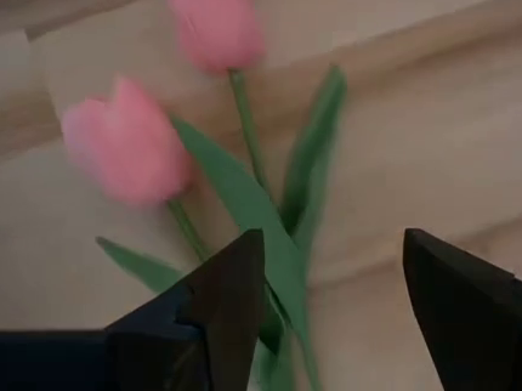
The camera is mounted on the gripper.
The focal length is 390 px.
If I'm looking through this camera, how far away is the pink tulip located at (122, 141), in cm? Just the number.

13.9

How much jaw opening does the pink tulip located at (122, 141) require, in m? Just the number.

0.033

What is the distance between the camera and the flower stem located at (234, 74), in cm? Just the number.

16.0

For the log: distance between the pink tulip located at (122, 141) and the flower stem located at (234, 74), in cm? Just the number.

5.1

